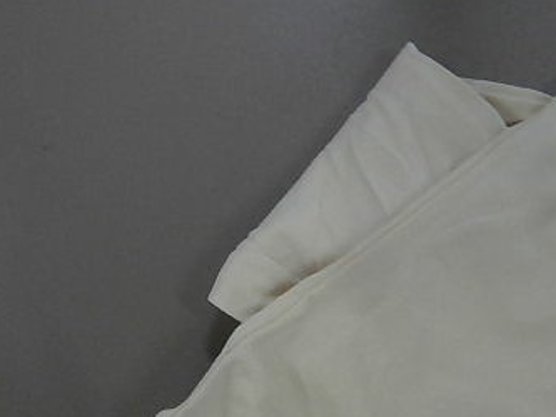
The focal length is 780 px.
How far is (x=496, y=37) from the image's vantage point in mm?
343

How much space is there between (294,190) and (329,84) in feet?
0.193

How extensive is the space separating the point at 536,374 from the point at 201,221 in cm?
14.3

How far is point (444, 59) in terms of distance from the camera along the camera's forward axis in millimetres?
340

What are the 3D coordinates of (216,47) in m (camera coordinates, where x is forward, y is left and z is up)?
(0.346, 0.027, 0.070)

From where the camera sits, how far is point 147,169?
1.062 feet

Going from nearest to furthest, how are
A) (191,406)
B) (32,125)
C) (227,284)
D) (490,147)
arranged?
(191,406)
(227,284)
(490,147)
(32,125)

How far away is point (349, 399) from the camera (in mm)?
276

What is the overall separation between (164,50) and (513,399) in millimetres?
206

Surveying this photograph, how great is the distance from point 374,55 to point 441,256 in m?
0.098

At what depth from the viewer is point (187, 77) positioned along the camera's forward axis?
340 millimetres

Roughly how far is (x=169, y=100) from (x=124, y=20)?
46mm

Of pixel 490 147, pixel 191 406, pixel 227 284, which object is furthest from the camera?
pixel 490 147

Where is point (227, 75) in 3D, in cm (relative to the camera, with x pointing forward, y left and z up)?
(34.0, 2.1, 5.7)

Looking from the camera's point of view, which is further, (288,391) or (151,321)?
(151,321)

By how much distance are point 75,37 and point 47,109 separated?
0.037 metres

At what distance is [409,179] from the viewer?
30.8 centimetres

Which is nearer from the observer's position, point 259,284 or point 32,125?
point 259,284

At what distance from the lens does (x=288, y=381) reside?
0.899 feet

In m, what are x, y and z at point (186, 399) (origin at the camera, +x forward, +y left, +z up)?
(0.286, 0.034, -0.071)

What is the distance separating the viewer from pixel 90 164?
325 millimetres

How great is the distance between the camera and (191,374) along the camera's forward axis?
0.290m

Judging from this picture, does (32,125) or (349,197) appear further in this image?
(32,125)
